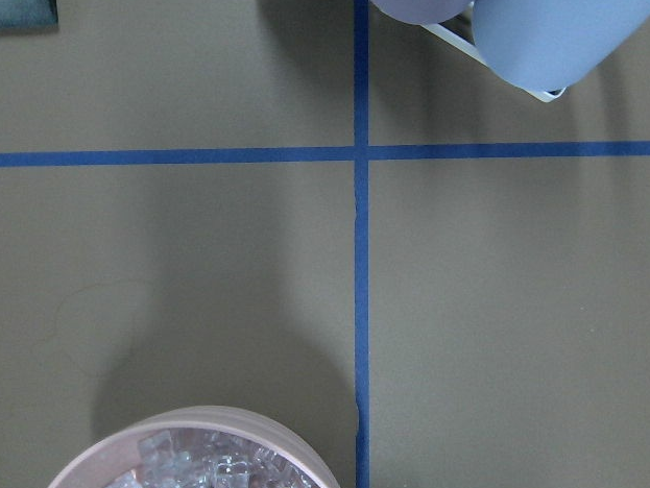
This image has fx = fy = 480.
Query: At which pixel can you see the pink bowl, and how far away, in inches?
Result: (x=192, y=417), 11.0 inches
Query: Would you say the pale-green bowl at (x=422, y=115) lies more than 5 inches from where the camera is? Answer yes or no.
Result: No pale-green bowl in view, so I can't say.
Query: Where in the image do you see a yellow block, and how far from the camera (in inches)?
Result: This photo doesn't show any yellow block.
